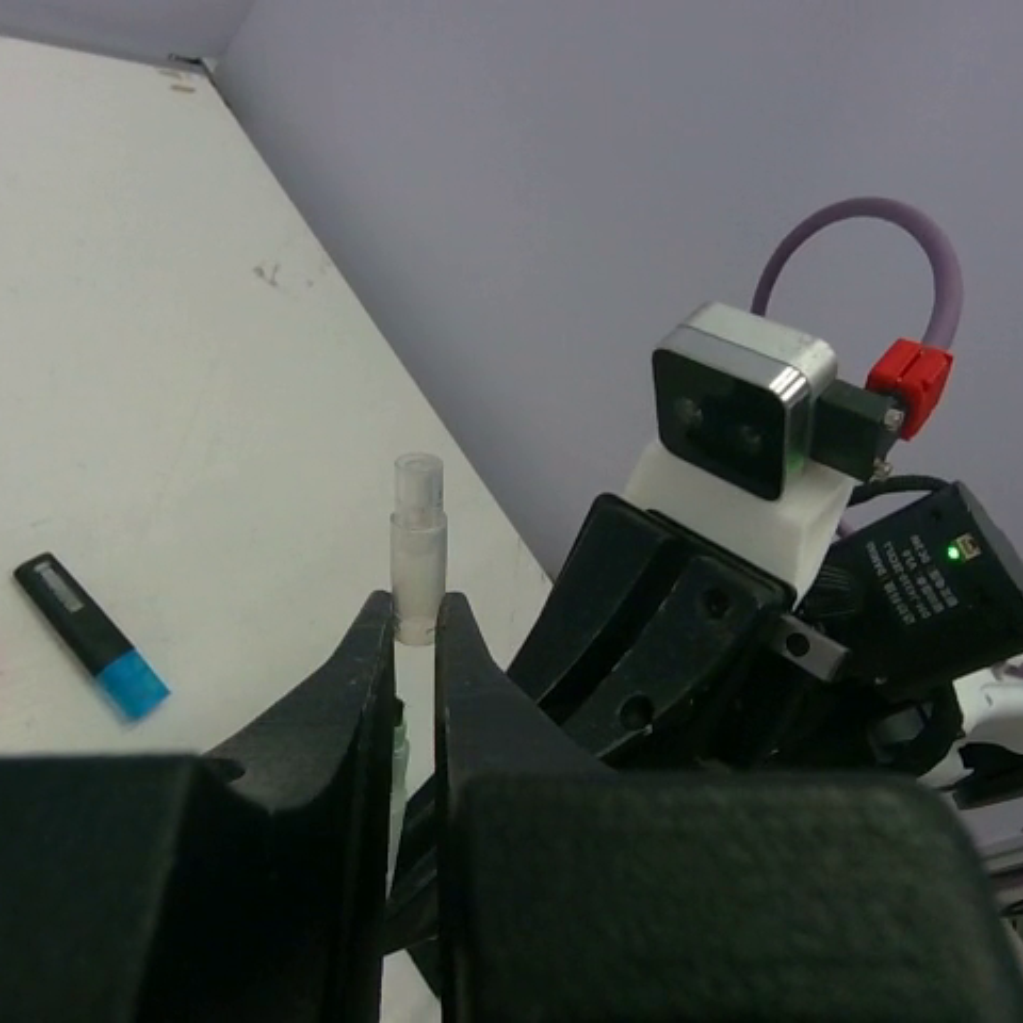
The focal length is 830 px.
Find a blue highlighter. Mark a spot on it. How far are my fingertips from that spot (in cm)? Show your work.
Where the fingertips would meet: pixel (412, 655), depth ≈ 14.8 cm
Blue highlighter: pixel (77, 619), depth ≈ 44.6 cm
Ahead = object depth − fingertip depth = 44.6 − 14.8 = 29.8 cm
Right of the fingertips ≈ -19.8 cm
Down from the fingertips ≈ 3.0 cm
Distance = √(ahead² + right² + down²) = √(29.8² + (-19.8)² + 3.0²) = 35.9 cm
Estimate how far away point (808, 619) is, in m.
0.269
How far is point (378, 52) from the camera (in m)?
0.781
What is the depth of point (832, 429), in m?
0.207
